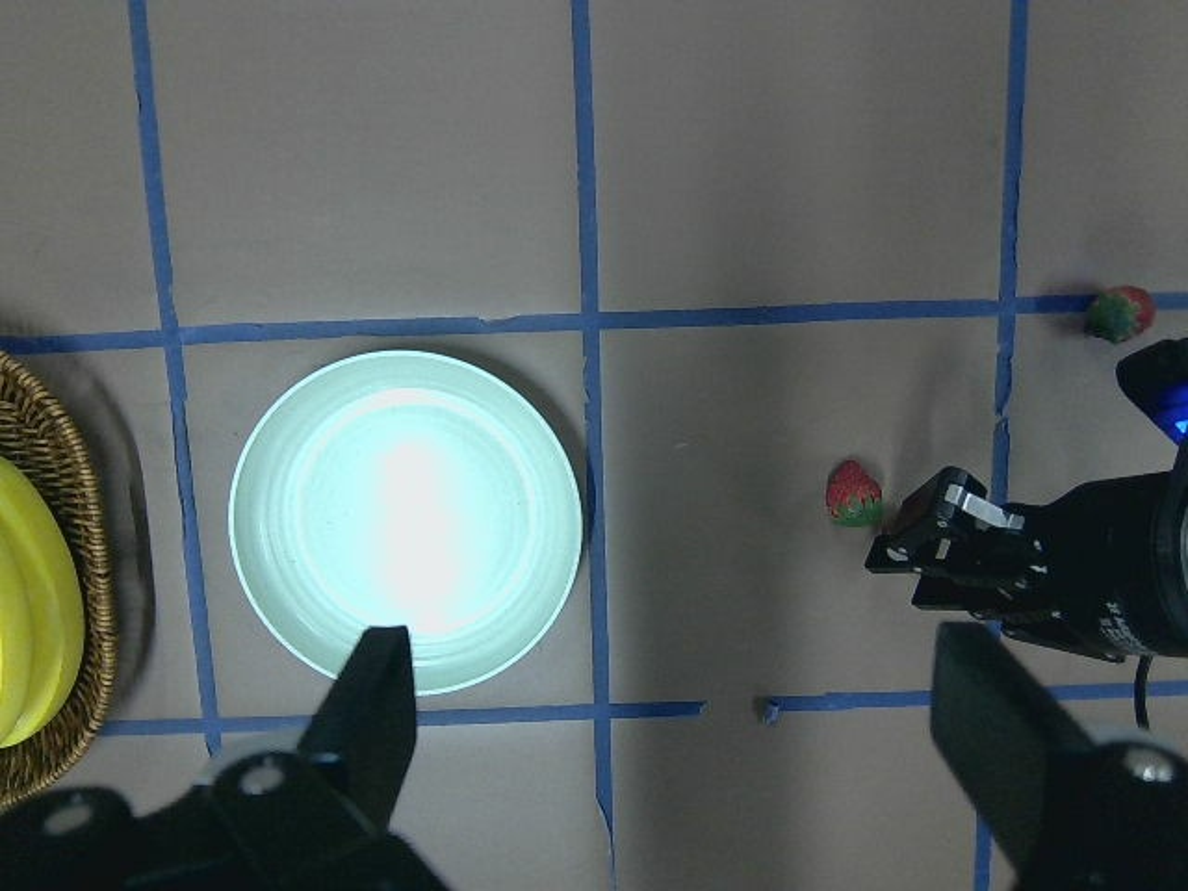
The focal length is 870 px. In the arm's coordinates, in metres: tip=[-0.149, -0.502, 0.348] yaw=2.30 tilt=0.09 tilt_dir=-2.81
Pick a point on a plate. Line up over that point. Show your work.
Plate: at (405, 490)
Spot straight below the gripper: (622, 436)
Offset right in the image ≈ -0.124 m
Offset up in the image ≈ -0.029 m
Image right, in the arm's axes = (cos(yaw), sin(yaw)) = (cos(2.30), sin(2.30)) = (-0.666, 0.746)
Image up, in the arm's axes = (-sin(yaw), cos(yaw)) = (-0.746, -0.666)
Move = offset right × image right + offset up × image up = -0.124 × (-0.666, 0.746) + (-0.029) × (-0.746, -0.666) = (0.104, -0.073) m
New position = tip + move = (-0.149, -0.502) + (0.104, -0.073) = (-0.045, -0.575) m
Length of the move = √(0.104² + (-0.073)²) = 0.127 m
Lined up before moving (within 0.02 m)? 0.127 ≥ 0.02, so no
